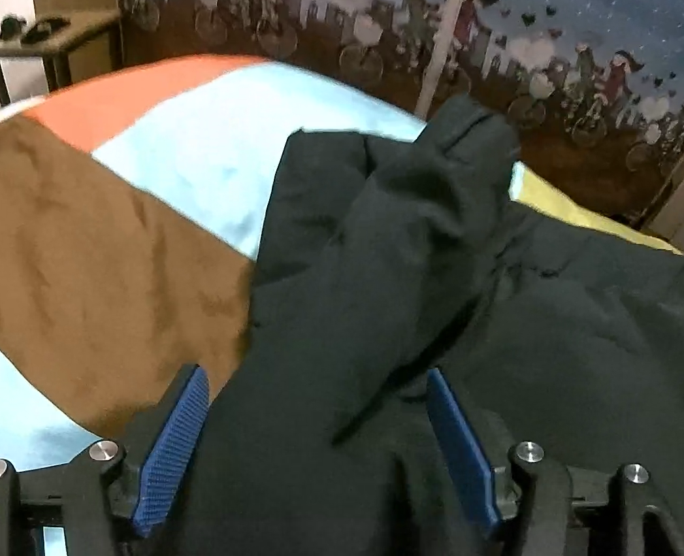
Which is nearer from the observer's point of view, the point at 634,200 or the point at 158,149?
the point at 158,149

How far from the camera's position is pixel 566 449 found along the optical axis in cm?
12.3

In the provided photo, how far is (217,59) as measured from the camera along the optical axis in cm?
33.5

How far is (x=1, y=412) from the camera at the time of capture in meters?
0.155

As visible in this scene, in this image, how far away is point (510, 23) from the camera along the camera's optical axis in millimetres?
617

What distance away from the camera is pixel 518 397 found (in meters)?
0.141

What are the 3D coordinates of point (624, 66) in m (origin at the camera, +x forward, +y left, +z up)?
(0.624, -0.629, 0.448)

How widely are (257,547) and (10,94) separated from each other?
1461 millimetres

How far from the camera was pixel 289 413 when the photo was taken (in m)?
0.115

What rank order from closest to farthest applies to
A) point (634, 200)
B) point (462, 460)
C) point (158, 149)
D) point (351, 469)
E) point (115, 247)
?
point (462, 460), point (351, 469), point (115, 247), point (158, 149), point (634, 200)

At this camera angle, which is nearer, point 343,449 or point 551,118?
point 343,449

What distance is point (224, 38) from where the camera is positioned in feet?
2.487

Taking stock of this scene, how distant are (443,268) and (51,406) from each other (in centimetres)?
21.0

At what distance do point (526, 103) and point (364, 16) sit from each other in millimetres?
389

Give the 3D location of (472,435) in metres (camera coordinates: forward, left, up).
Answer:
(0.082, -0.030, -0.035)

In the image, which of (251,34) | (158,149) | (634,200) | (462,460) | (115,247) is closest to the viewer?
(462,460)

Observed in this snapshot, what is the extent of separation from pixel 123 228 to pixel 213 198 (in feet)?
0.203

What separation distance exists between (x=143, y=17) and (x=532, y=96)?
930 mm

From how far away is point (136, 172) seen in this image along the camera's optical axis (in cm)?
23.7

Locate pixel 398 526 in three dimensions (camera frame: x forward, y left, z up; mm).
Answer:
(105, -18, -76)

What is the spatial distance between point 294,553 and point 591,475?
8.1 cm

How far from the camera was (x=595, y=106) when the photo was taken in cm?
71.8

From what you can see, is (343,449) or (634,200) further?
(634,200)
